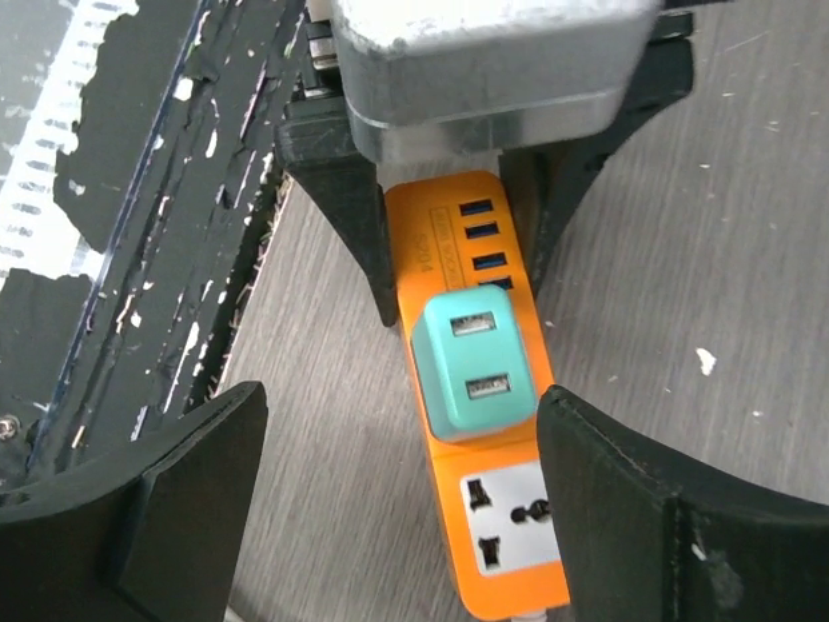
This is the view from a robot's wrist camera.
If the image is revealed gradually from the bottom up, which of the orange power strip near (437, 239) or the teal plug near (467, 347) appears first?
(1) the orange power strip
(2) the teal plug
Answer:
(2) the teal plug
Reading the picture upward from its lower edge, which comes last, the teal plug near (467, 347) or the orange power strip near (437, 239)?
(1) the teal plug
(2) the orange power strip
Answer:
(2) the orange power strip
